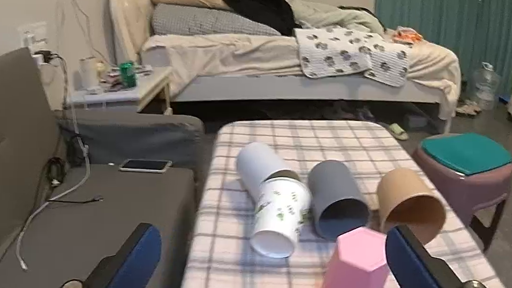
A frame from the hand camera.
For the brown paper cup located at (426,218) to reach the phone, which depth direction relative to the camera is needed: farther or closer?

farther

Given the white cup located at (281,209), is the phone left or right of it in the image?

left

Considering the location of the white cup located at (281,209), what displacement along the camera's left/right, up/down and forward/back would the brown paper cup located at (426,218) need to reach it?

left: 19.7 centimeters, up: 2.4 centimeters, back: 1.7 centimeters

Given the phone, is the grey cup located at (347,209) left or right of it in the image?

right

